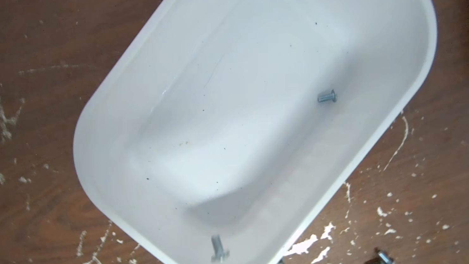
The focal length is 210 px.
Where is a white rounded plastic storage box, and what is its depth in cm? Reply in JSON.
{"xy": [212, 149], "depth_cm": 20.2}
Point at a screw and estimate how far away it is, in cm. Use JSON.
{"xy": [330, 96], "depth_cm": 20.0}
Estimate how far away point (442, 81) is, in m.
0.208
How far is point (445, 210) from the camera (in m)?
0.221
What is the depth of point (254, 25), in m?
0.194
